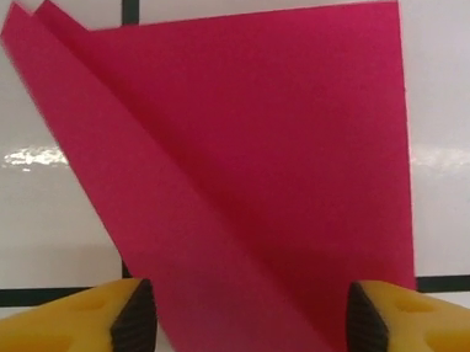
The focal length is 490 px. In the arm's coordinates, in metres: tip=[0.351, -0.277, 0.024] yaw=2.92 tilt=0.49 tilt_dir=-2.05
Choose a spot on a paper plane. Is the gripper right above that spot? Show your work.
Paper plane: pixel (260, 170)
Going straight down, the gripper lands at: (248, 296)
Error right in the picture ~ 0.003 m
Error up in the picture ~ 0.025 m
Picture right, in the arm's axes = (cos(yaw), sin(yaw)) = (cos(2.92), sin(2.92)) = (-0.976, 0.220)
Picture up, in the arm's axes = (-sin(yaw), cos(yaw)) = (-0.220, -0.976)
Move = error right * picture right + error up * picture up = 0.003 * (-0.976, 0.220) + 0.025 * (-0.220, -0.976) = (-0.008, -0.024) m
New position = tip + move = (0.351, -0.277) + (-0.008, -0.024) = (0.343, -0.301) m
Distance to move = sqrt((-0.008)**2 + (-0.024)**2) = 0.025 m
Lined up (within 0.02 m)? 0.025 >= 0.02, so no
